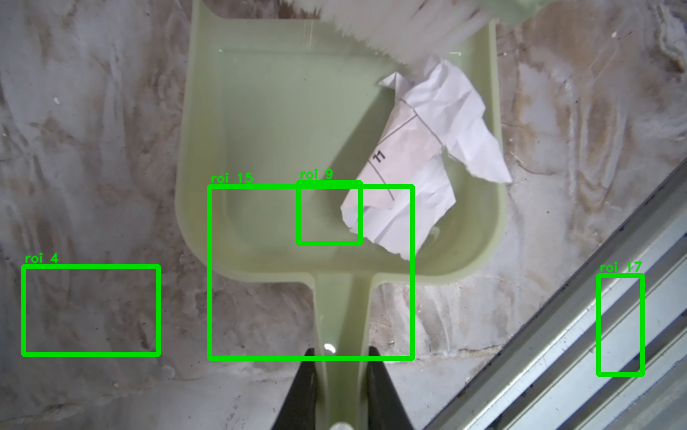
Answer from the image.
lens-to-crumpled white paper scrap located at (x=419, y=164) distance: 8.8 centimeters
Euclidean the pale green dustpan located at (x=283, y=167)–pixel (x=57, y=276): 15.1 centimeters
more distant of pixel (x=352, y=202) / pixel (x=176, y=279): pixel (x=176, y=279)
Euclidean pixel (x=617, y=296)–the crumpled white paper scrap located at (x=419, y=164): 13.9 centimeters
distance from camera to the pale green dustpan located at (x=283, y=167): 11.1 centimeters
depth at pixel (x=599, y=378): 13.5 centimeters
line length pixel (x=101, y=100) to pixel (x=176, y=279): 9.7 centimeters
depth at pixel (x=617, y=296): 12.9 centimeters
